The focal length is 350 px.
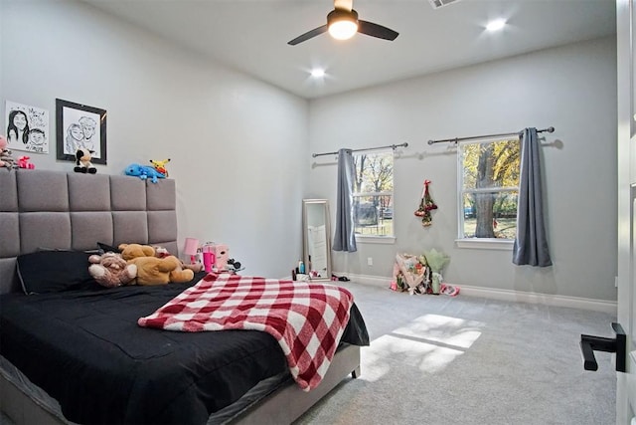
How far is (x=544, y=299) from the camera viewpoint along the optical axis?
13.6 ft

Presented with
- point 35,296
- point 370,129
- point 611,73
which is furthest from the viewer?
point 370,129

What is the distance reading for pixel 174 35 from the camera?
148 inches

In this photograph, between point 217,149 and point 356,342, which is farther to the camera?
point 217,149

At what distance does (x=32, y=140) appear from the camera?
2.79 meters

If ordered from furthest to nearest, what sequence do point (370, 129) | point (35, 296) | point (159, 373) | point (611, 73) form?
point (370, 129), point (611, 73), point (35, 296), point (159, 373)

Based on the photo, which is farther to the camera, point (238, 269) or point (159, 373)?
point (238, 269)

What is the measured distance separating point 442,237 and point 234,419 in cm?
390

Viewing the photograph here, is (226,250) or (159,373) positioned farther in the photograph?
(226,250)

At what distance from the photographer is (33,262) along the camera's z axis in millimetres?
2451

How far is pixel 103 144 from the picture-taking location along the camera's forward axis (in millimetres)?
3242

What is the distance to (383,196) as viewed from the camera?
5383 millimetres

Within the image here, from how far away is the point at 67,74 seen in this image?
9.87ft

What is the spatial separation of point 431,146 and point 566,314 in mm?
2515

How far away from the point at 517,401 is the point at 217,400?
5.87 feet

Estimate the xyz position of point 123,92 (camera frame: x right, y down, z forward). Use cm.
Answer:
(-188, -116, 342)

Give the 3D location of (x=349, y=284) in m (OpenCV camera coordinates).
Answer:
(0.47, 1.08, 5.36)

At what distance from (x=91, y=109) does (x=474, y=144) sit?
4.33 meters

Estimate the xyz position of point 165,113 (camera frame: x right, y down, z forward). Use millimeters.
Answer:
(-1634, -1054, 3783)

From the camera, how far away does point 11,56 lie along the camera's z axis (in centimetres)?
269

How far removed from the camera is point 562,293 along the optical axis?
407 centimetres

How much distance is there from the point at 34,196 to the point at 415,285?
4.18 metres

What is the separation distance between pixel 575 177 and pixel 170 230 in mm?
4453
